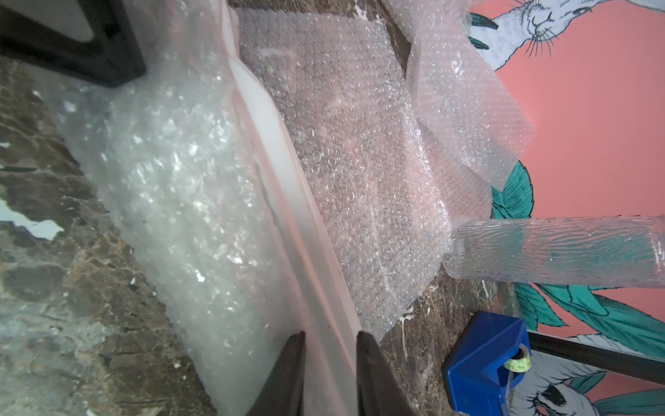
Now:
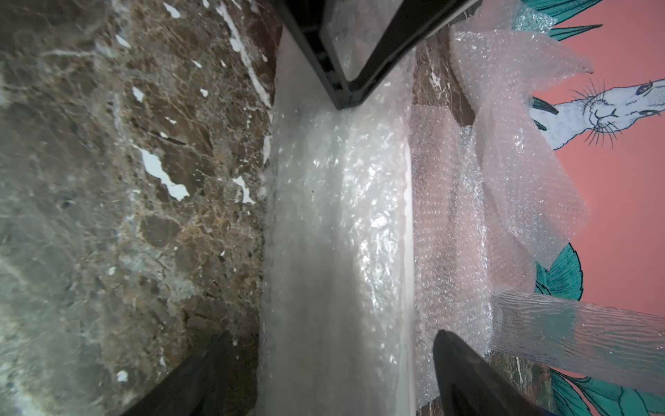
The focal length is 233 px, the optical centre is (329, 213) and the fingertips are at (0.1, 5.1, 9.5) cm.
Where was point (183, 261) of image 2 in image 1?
[81, 305]
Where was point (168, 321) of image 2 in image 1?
[83, 373]
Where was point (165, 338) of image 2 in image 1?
[85, 391]
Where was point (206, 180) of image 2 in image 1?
[82, 206]
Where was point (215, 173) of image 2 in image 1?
[92, 193]
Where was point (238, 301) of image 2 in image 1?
[168, 323]
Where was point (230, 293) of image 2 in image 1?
[156, 319]
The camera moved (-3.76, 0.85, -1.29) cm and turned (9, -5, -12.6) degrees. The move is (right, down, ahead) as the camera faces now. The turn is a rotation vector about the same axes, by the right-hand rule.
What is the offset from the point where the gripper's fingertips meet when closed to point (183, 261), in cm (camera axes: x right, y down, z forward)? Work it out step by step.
In image 1: (81, 305)
Lens distortion: small
Without the rotation = (81, 305) rotated by (-9, 5, 12.6) degrees = (92, 285)
Disparity in x = 92 - 183 = -91 px
Pixels from centre = 92 - 329 = -237 px
Depth = (focal length * move right - pixels from centre * move ahead) / disparity = (233 * (-3.76) - (-237) * (-1.29)) / (-91) = (-876.08 - 305.73) / (-91) = -1181.81 / (-91) = 13.0 cm
Right of the camera: about -8.2 cm
Down from the camera: about 2.5 cm
Offset = (right, down, depth) - fingertips = (-8.2, 2.5, 13.0) - (0.1, 5.1, 9.5) = (-8.3, -2.6, 3.5) cm
Between the fingers? no
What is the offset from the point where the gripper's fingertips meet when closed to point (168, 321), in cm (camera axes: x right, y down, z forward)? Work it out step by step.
In image 1: (83, 373)
Lens distortion: small
Without the rotation = (83, 373) rotated by (-9, 5, 12.6) degrees = (68, 355)
Disparity in x = 68 - 168 = -100 px
Pixels from centre = 68 - 329 = -261 px
Depth = (focal length * move right - pixels from centre * move ahead) / disparity = (233 * (-3.76) - (-261) * (-1.29)) / (-100) = (-876.08 - 336.69) / (-100) = -1212.77 / (-100) = 12.1 cm
Right of the camera: about -8.4 cm
Down from the camera: about 5.2 cm
Offset = (right, down, depth) - fingertips = (-8.4, 5.2, 12.1) - (0.1, 5.1, 9.5) = (-8.5, 0.1, 2.6) cm
Between the fingers? no
